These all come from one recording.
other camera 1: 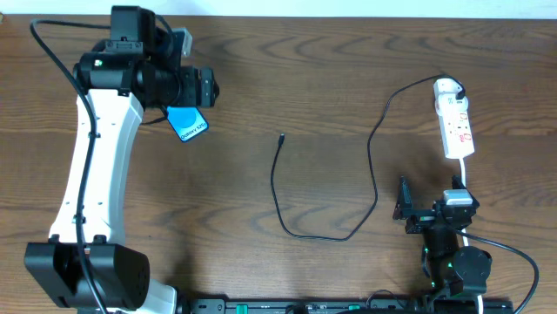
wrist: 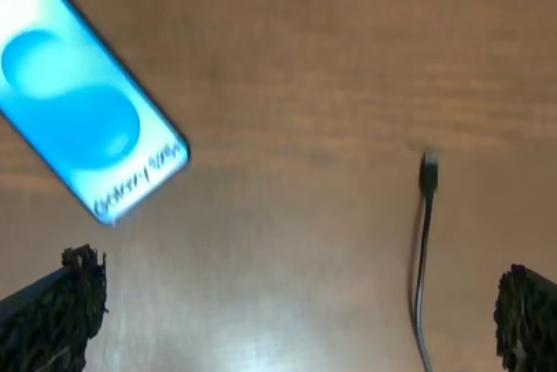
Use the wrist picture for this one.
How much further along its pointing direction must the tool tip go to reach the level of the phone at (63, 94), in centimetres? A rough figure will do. 20 centimetres
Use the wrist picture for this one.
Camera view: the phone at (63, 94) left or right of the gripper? left
